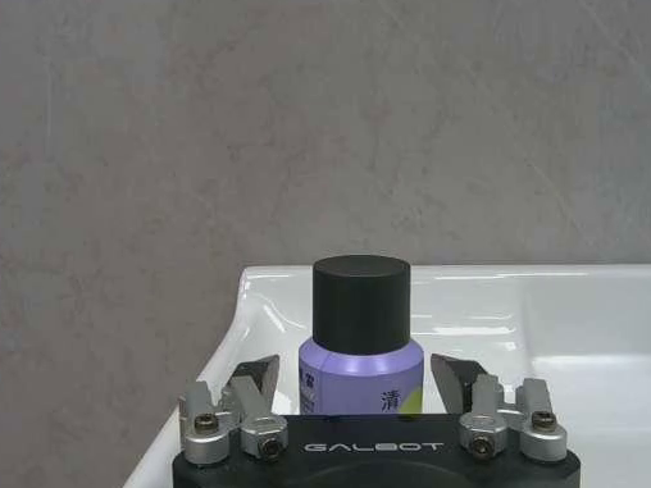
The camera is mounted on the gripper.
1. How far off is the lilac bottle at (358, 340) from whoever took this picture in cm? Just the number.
17.1
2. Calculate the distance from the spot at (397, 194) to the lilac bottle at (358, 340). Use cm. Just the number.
24.5
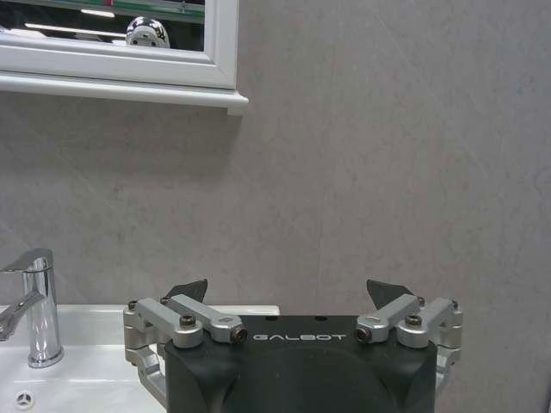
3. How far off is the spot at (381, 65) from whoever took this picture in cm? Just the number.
63.5
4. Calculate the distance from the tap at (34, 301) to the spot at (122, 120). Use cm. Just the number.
32.5
